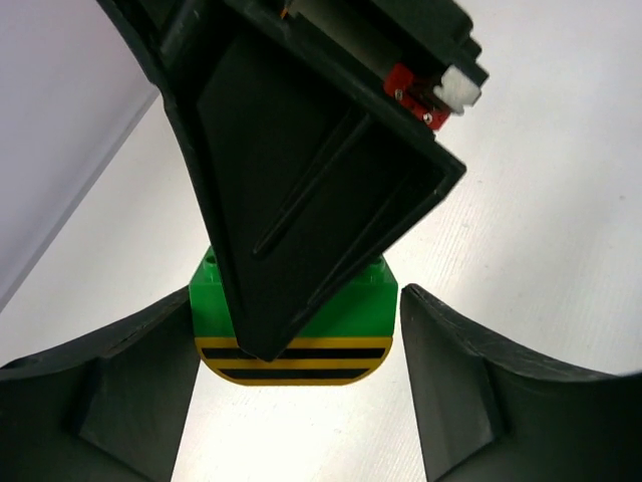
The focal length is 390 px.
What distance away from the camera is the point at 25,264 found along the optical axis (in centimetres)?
54.3

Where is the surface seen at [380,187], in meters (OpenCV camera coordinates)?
(0.015, -0.014, 0.092)

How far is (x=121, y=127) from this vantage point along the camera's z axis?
0.594 metres

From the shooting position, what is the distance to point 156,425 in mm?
102

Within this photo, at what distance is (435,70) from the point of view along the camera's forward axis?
79 mm

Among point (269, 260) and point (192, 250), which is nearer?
point (269, 260)

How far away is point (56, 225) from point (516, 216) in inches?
23.28

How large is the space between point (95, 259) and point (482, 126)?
0.501m

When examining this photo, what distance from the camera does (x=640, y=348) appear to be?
33.0 centimetres

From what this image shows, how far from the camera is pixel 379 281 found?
0.117 metres

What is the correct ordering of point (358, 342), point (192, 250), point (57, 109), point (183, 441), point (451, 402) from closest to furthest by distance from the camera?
point (451, 402), point (358, 342), point (183, 441), point (192, 250), point (57, 109)

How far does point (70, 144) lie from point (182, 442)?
432 mm

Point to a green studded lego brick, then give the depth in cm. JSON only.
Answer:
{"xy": [353, 313], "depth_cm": 11.9}

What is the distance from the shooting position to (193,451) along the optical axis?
385 mm

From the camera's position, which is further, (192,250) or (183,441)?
(192,250)

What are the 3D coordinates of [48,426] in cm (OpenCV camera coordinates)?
(-4.3, 2.9, 6.2)

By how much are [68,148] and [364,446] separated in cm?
54.3

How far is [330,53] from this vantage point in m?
0.073
